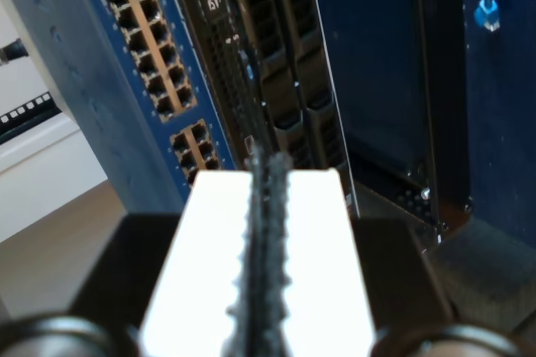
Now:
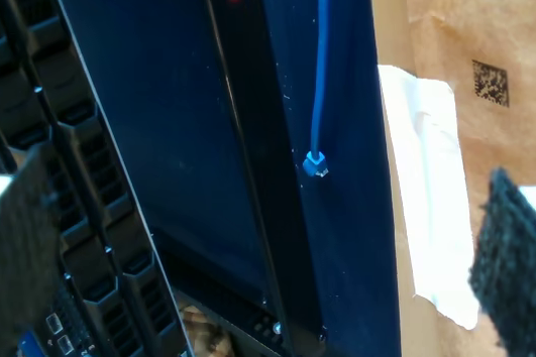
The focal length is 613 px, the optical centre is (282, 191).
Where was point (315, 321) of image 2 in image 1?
[462, 193]
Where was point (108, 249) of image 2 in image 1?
[296, 82]
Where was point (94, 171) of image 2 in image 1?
[293, 2]
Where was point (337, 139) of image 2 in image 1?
out of view
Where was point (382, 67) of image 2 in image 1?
out of view
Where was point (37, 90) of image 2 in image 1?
out of view
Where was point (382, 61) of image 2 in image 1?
out of view
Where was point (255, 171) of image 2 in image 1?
[426, 25]
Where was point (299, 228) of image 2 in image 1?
[459, 91]
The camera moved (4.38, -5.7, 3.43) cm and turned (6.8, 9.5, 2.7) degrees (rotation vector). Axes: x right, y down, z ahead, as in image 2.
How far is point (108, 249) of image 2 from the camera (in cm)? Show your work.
In image 1: (296, 82)
Lens distortion: small
Corrected for the turn = (296, 82) rotated by (-6.8, -9.5, -2.7) degrees = (191, 157)
Shift in y = 157 - 249 = -92 px
Pixels from centre = 157 - 191 = -34 px
Depth = (focal length * move down - pixels from centre * move ahead) / shift = (613 * (-5.7) - (-34) * 3.43) / (-92) = (-3494.1 - (-116.62)) / (-92) = -3377.48 / (-92) = 36.7 cm
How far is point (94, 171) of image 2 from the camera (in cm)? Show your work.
In image 1: (293, 2)
Lens distortion: small
Corrected for the turn = (293, 2) rotated by (-6.8, -9.5, -2.7) degrees = (185, 80)
Shift in x = 185 - 94 = 91 px
Pixels from centre = 185 - 282 = -97 px
Depth = (focal length * move right - pixels from centre * move ahead) / shift = (613 * 4.38 - (-97) * 3.43) / 91 = (2684.94 - (-332.71)) / 91 = 3017.65 / 91 = 33.2 cm
